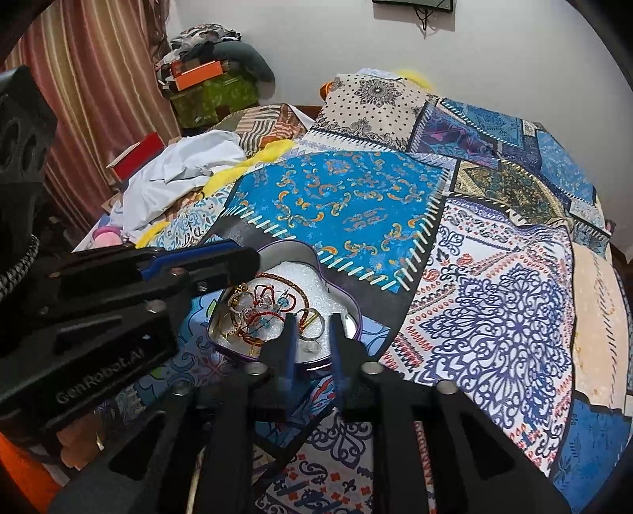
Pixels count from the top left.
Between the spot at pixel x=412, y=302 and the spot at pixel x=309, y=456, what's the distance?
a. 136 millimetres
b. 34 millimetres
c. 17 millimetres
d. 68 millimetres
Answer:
a
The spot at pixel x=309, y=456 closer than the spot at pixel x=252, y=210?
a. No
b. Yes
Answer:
b
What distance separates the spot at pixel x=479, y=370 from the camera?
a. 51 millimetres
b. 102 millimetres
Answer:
b
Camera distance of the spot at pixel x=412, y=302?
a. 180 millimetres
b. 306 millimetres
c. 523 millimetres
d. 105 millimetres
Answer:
a
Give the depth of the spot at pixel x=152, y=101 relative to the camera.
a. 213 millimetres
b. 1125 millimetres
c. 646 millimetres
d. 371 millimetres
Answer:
b
